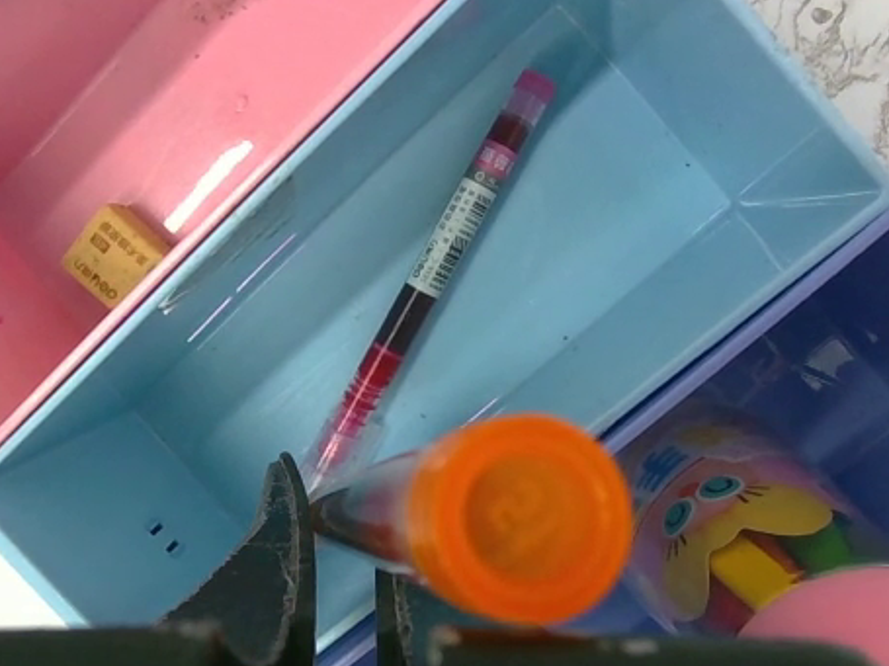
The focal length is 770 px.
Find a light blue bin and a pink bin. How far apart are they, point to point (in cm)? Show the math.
Light blue bin: pixel (688, 174), depth ≈ 18.9 cm
Pink bin: pixel (73, 61), depth ≈ 19.5 cm
Gap across the image ≈ 15.9 cm
Depth gap = 19.5 - 18.9 = 0.6 cm
Straight-line distance = sqrt(gap across the image^2 + depth gap^2) = sqrt(15.9^2 + 0.6^2) = 15.9 cm
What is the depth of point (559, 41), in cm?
18.7
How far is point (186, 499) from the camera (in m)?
0.211
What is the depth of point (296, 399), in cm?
21.4
